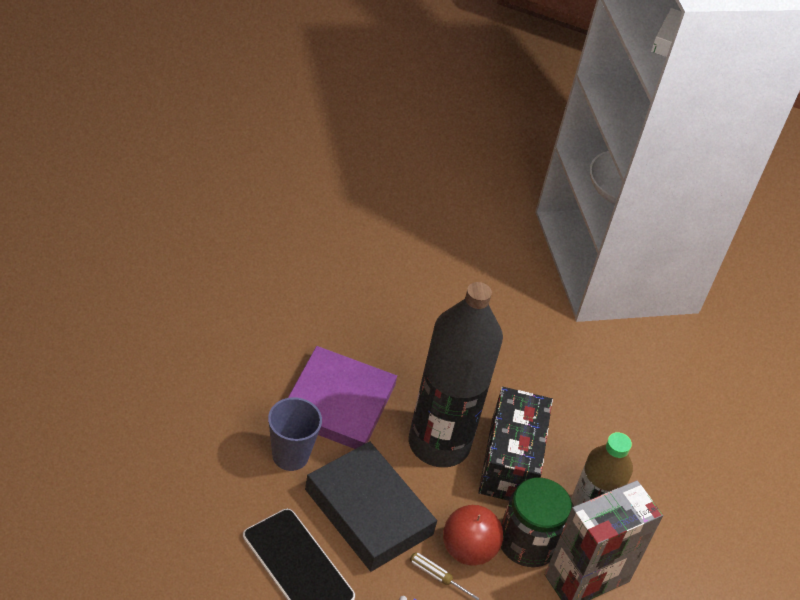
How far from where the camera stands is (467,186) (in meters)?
2.23

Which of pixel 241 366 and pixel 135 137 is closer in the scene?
pixel 241 366

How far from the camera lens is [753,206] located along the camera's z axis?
7.528 ft

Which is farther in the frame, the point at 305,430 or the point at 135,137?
the point at 135,137

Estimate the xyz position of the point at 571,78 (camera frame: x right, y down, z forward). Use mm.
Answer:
(312, -402, 2463)

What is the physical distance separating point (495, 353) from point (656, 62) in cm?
45.6

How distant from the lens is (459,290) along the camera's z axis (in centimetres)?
207.3

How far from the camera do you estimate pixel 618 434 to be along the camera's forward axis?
5.642ft

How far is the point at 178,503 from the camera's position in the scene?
1754 mm

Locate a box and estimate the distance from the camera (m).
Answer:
[344, 395], 1.879 m

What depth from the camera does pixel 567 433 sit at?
1916 millimetres

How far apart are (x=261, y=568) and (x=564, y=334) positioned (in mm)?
610

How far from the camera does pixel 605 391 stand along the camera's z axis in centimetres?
197.7

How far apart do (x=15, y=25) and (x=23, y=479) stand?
3.112 feet

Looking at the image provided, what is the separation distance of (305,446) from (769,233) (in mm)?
936

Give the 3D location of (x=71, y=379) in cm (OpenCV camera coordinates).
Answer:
(-45.1, 10.9, 186.3)

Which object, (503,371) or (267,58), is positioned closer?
(503,371)

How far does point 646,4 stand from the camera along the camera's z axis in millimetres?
1889

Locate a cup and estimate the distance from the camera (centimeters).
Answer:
[294, 426], 182.0 centimeters
